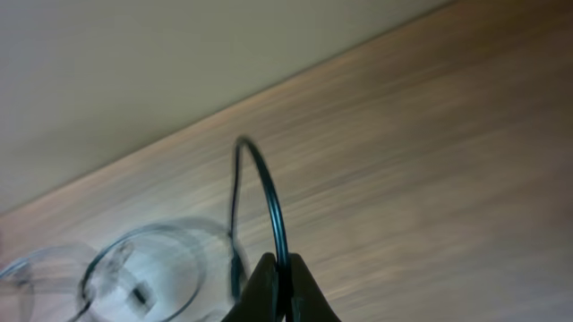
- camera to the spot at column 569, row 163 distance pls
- 39.4 cm
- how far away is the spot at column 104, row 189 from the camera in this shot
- 58.3 cm
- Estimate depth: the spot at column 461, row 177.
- 42.2 cm
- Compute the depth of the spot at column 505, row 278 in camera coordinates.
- 36.6 cm
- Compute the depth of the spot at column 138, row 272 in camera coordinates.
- 49.8 cm
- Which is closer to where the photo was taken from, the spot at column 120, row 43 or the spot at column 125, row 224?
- the spot at column 120, row 43
